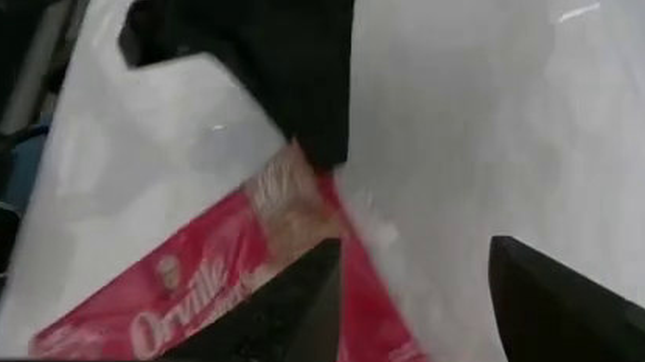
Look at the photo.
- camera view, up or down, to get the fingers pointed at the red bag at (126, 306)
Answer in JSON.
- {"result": "down"}
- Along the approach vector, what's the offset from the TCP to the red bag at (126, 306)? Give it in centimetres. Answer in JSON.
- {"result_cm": 7.7}
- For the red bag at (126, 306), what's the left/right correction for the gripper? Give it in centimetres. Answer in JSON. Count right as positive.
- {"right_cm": -11.0}
